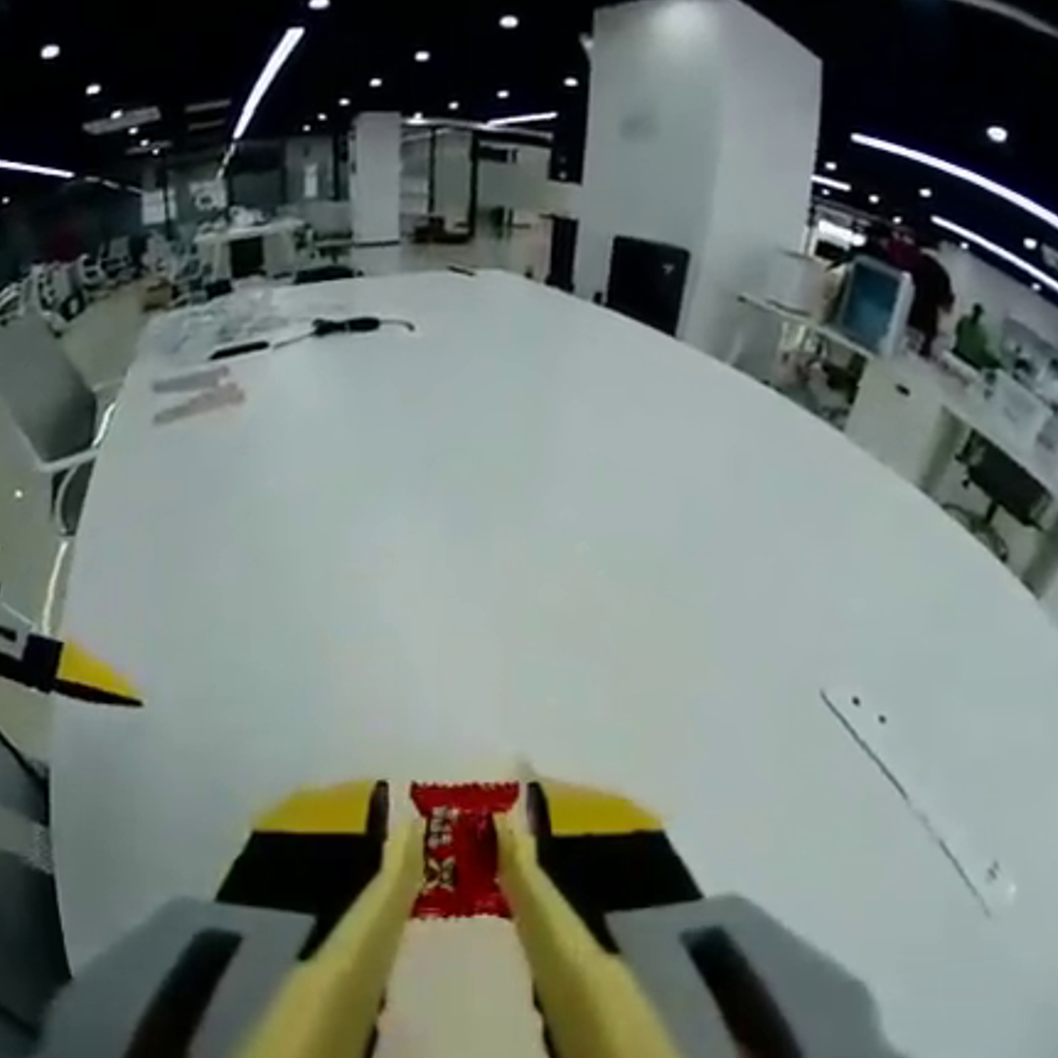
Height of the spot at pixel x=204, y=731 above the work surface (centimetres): 0.0
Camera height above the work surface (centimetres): 30.0
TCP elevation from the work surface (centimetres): 17.5
